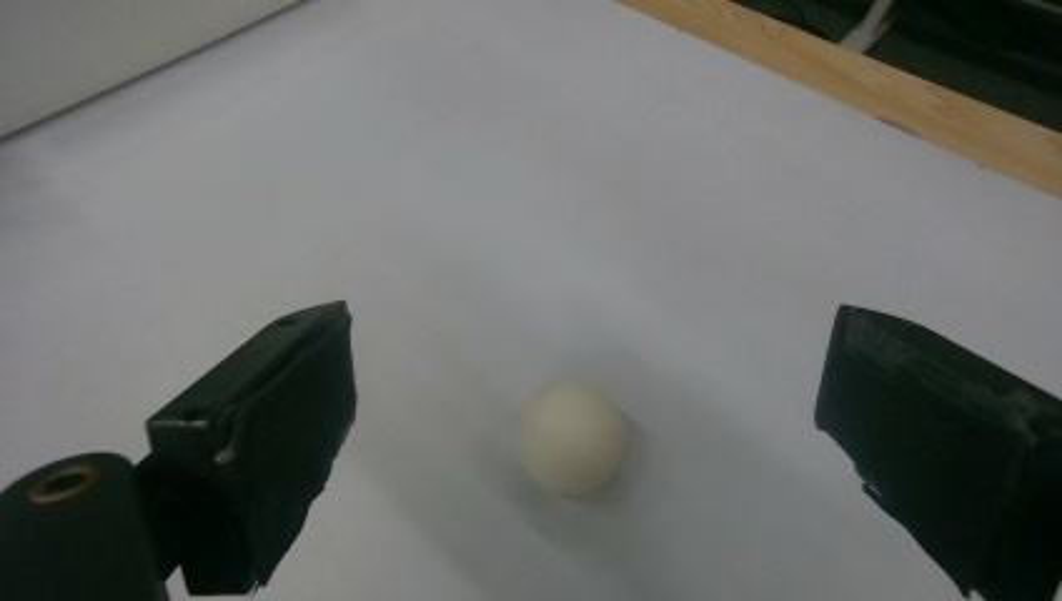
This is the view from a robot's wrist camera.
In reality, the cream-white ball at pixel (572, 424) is 4 centimetres wide.
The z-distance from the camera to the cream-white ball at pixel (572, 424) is 18 centimetres.
